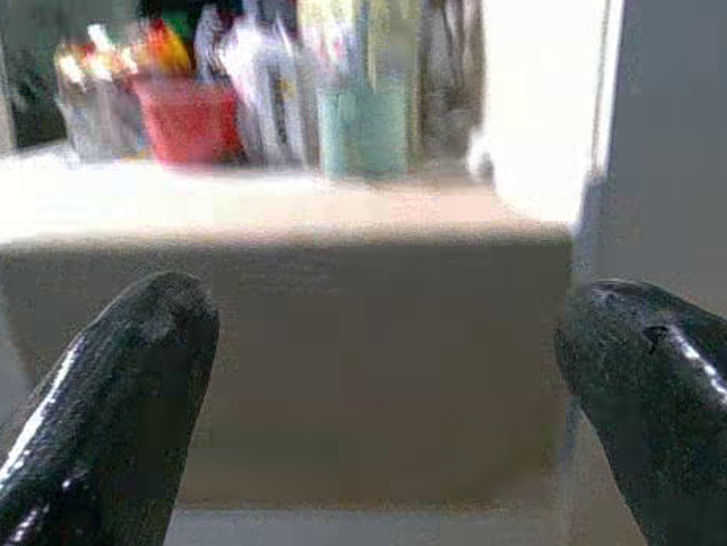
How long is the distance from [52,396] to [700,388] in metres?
0.068

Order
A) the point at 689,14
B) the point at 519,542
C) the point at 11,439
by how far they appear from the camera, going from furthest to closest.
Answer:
the point at 519,542, the point at 689,14, the point at 11,439

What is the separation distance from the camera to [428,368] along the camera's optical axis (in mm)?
387

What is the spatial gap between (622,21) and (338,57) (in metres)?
0.384

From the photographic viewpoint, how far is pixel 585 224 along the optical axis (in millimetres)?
358

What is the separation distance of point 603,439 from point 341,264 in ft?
0.907

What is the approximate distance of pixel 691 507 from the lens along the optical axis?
0.071 meters

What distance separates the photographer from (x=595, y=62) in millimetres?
356

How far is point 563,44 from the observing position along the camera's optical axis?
0.403m

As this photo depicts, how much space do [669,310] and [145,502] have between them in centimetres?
6.6

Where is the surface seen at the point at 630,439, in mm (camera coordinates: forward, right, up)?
(83, 34, -21)

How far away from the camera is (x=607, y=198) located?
35.4 cm

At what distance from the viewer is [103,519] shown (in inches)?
2.35

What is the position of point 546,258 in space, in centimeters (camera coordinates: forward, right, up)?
(36.3, 10.2, 0.8)

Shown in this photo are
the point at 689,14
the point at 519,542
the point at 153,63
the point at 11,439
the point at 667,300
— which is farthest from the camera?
the point at 153,63

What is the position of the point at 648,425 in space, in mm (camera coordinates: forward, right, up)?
(78, 34, -18)

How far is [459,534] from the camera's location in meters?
0.441

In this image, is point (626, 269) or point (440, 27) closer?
point (626, 269)

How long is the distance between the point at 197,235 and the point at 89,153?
488mm

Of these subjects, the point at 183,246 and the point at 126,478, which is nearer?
the point at 126,478

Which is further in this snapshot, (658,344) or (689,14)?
(689,14)

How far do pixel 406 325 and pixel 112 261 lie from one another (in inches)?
6.72

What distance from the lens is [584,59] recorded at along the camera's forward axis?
1.216ft
